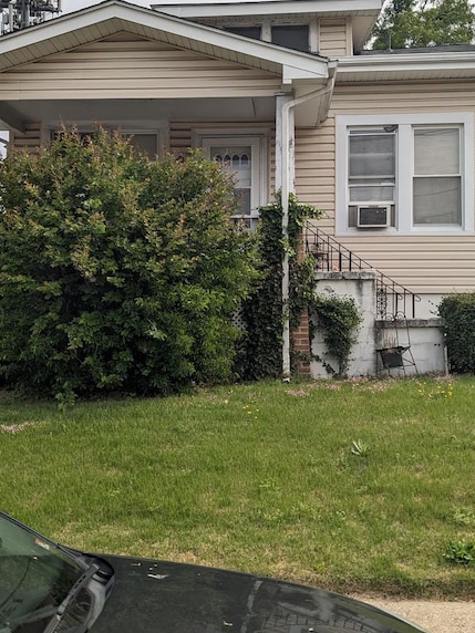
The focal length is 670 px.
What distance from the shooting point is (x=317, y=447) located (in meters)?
5.86

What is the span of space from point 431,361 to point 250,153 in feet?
16.1

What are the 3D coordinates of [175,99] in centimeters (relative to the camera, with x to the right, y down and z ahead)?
(-91, -322, 969)

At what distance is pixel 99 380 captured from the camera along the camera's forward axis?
7722 mm

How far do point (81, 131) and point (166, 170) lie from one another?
4449mm

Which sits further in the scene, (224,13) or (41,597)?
(224,13)

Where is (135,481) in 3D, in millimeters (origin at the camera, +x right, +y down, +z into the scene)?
(-780, 1261, 5117)

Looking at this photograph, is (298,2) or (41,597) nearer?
(41,597)

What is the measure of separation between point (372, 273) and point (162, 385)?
3.59 meters

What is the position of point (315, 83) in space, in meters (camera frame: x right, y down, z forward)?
(1.08, -3.25, 9.26)

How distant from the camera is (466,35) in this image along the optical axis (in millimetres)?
27222

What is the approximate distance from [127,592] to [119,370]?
554cm

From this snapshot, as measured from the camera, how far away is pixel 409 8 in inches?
1094

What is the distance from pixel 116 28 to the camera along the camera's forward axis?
933 cm

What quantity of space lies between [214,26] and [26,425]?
904cm

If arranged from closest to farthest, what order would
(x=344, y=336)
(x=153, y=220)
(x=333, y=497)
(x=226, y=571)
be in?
(x=226, y=571) → (x=333, y=497) → (x=153, y=220) → (x=344, y=336)

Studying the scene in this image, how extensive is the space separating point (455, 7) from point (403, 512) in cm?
2790

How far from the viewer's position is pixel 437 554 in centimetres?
409

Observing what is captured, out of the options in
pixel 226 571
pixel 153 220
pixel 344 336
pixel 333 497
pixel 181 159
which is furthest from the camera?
pixel 181 159

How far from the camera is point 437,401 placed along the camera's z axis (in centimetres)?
741

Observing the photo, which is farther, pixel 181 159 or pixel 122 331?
pixel 181 159

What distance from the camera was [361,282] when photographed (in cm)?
957

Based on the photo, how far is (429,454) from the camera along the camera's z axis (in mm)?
5625
